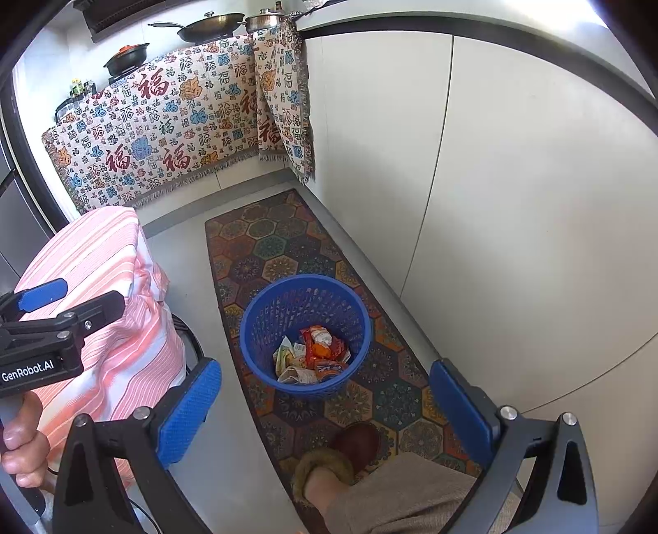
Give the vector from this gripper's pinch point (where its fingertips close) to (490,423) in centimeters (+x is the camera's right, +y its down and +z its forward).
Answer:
(5.0, 0.7, -7.3)

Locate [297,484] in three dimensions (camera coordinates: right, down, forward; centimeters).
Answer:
(-5.6, 41.8, 39.5)

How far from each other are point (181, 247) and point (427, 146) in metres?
1.02

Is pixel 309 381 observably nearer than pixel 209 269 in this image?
Yes

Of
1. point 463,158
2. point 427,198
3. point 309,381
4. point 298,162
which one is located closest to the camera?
point 463,158

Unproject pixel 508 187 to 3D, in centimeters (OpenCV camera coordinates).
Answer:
(23.4, -12.2, 24.3)

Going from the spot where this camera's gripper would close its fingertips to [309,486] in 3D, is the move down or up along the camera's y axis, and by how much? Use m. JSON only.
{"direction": "down", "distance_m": 0.364}

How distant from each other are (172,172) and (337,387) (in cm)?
103.1

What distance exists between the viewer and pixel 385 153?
1.497ft

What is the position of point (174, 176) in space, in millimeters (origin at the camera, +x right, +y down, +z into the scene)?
(-644, -455, 877)

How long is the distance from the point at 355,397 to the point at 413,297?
0.29 metres

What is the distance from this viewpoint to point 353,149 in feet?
1.83

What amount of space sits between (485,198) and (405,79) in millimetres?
233

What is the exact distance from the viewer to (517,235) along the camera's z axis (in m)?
0.26

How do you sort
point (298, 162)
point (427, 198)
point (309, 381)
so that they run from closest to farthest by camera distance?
point (427, 198) < point (309, 381) < point (298, 162)

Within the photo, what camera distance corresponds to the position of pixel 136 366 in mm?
322

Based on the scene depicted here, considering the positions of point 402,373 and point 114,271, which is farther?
point 402,373

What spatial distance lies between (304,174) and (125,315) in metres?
0.76

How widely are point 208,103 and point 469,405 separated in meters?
1.10

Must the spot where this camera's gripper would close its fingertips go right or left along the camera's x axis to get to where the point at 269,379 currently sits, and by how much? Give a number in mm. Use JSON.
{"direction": "left", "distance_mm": 96}

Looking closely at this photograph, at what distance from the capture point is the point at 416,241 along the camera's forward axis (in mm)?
493

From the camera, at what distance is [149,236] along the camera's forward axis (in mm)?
1035

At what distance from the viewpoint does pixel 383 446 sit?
0.51 meters

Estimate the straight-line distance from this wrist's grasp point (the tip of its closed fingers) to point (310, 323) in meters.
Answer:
0.52

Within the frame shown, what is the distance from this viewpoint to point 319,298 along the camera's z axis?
1.887 feet

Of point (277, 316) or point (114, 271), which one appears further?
point (277, 316)

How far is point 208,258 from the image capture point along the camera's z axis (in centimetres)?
92.9
